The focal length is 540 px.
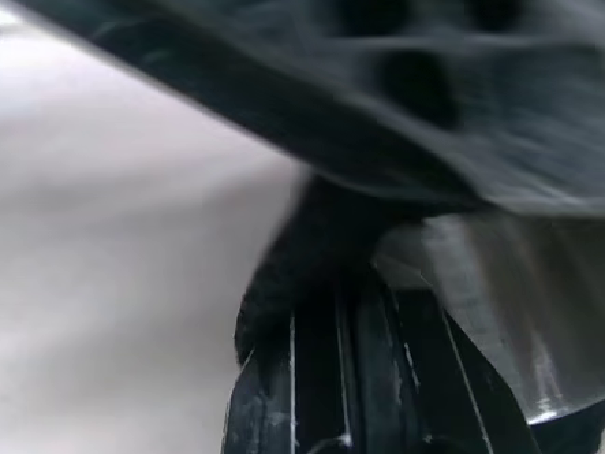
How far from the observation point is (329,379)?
0.063 metres

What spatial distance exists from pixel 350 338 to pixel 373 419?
1.0 cm

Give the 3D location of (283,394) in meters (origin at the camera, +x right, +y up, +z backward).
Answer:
(-0.002, -0.019, -0.063)

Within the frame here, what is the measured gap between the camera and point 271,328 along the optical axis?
0.070m

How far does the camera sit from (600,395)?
10.0cm

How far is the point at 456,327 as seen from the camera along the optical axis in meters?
0.071

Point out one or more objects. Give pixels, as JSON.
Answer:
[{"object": "metal cup", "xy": [563, 287]}]

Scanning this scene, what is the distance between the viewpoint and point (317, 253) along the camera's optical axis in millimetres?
70

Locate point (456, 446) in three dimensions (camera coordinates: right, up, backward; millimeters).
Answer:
(16, -23, -58)

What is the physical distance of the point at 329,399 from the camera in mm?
62

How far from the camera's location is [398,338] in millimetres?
68

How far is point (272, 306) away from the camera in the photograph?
72 millimetres
